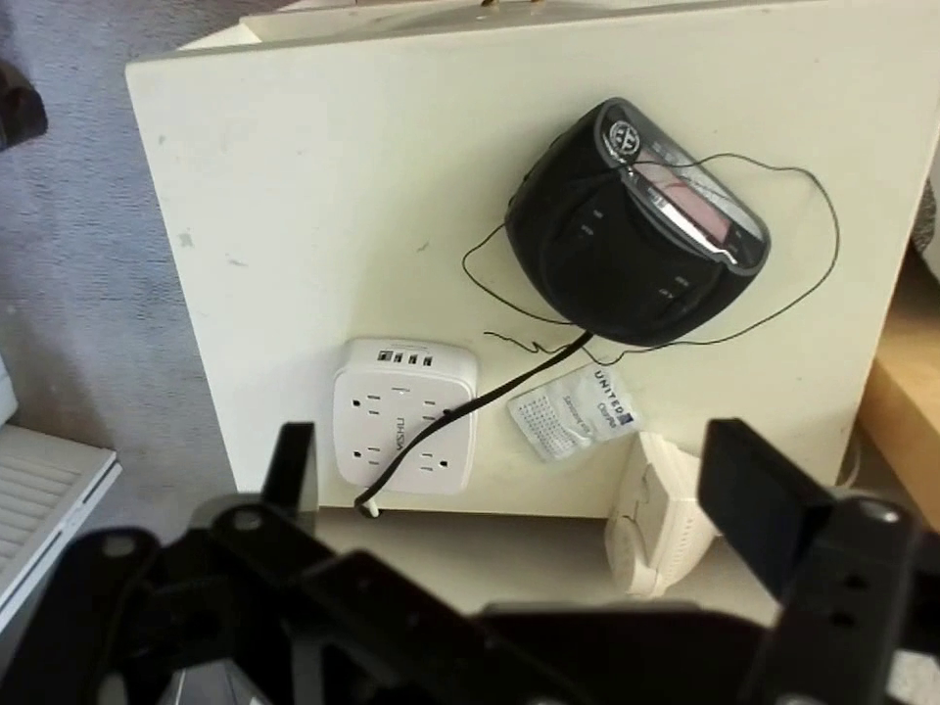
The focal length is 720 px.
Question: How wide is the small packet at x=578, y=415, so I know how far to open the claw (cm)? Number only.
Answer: 7.8

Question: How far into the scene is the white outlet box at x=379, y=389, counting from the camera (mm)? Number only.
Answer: 483

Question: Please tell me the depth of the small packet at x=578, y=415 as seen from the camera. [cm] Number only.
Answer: 51.1

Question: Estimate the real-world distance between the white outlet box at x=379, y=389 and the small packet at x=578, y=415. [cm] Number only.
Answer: 14.6

